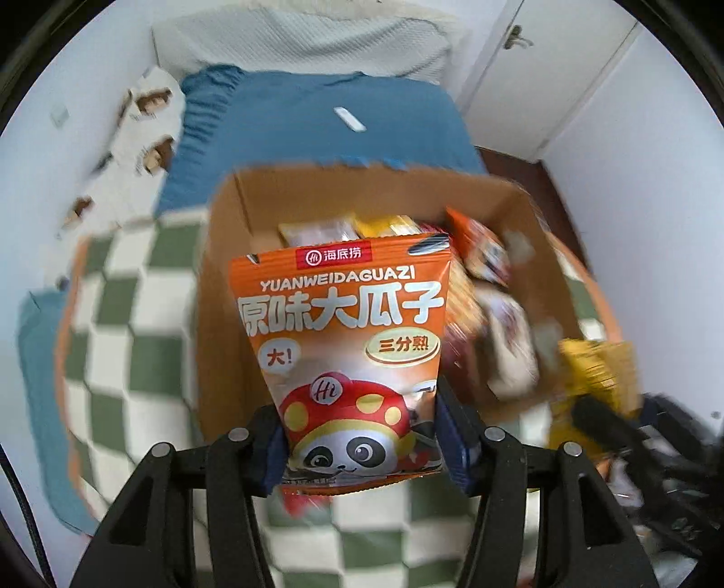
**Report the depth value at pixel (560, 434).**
130 millimeters.

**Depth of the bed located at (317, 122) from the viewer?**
825 millimeters.

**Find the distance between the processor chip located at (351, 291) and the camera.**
No processor chip visible.

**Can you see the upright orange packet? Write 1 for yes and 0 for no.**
1

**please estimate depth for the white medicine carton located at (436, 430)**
Not found.

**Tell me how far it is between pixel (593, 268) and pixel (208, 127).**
2210 millimeters.

